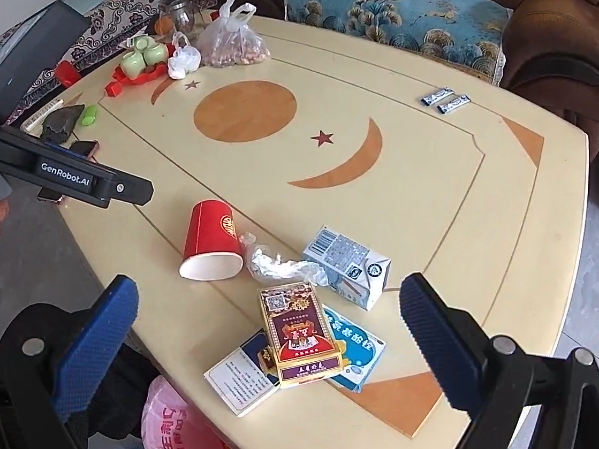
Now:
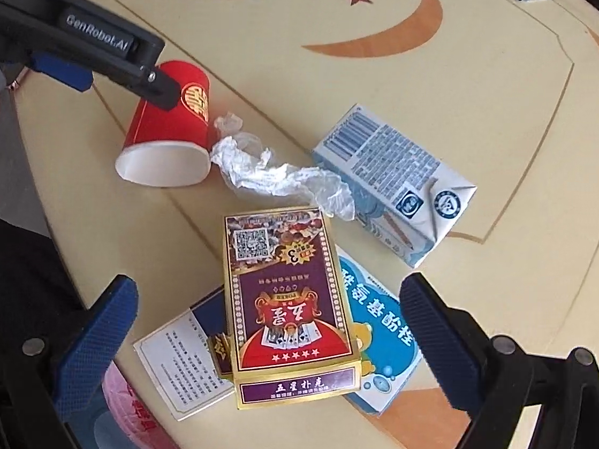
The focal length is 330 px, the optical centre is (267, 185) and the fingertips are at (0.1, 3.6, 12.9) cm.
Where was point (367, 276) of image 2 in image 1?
[339, 316]
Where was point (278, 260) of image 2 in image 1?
[291, 309]
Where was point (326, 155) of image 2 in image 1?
[310, 254]
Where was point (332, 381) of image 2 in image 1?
[327, 364]
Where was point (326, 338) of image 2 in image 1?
[321, 343]
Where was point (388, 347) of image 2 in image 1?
[357, 351]
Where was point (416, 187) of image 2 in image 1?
[357, 264]
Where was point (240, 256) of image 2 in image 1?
[271, 308]
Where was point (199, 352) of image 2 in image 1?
[248, 371]
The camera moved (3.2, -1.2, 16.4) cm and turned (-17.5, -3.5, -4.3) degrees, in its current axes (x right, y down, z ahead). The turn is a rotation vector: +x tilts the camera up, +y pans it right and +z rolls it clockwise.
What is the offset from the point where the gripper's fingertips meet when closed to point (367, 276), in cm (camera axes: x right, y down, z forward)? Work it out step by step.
In image 1: (339, 316)
Lens distortion: too large to triangulate
Depth by eye: about 18.7 cm
Right of the camera: about 6.0 cm
Down from the camera: about 5.5 cm
From the fingertips = (right, down, depth) - fingertips = (6.0, 5.5, 18.7) - (0.1, 3.6, 12.9) = (5.9, 1.9, 5.8) cm
Is that point where the fingertips would close? no
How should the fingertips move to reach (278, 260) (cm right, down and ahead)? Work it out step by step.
In image 1: (291, 309)
Lens distortion: too large to triangulate
Depth by eye: about 16.5 cm
Right of the camera = (x - centre x) * depth / focal length = (278 - 267) * 16.5 / 330 = 0.6 cm
Down from the camera = (y - centre y) * depth / focal length = (260 - 185) * 16.5 / 330 = 3.8 cm
From the fingertips = (right, down, depth) - fingertips = (0.6, 3.8, 16.5) - (0.1, 3.6, 12.9) = (0.5, 0.2, 3.6) cm
Is that point where the fingertips would close? no
